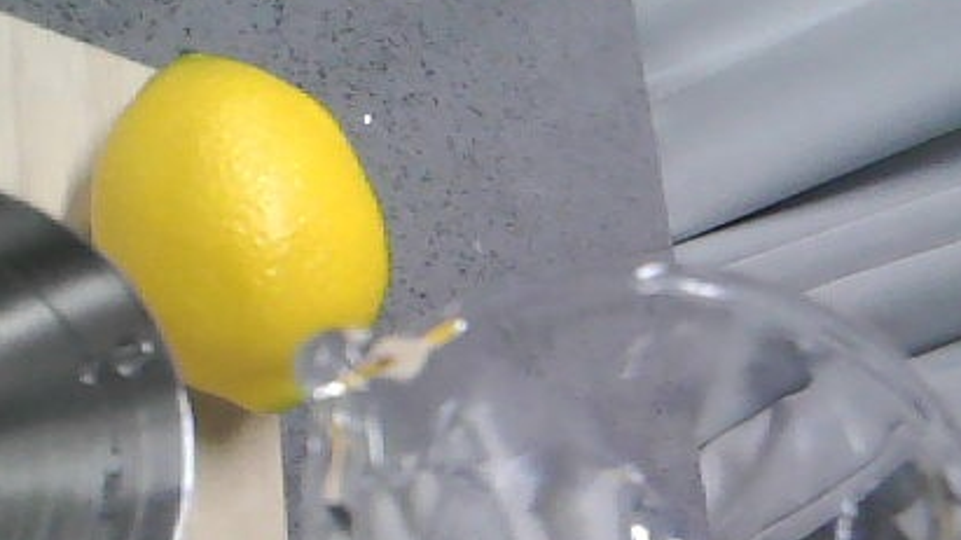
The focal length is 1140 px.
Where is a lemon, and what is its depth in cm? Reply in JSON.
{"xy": [234, 202], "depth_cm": 25.9}
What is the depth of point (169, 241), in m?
0.258
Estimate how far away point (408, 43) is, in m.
0.474
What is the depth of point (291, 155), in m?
0.271
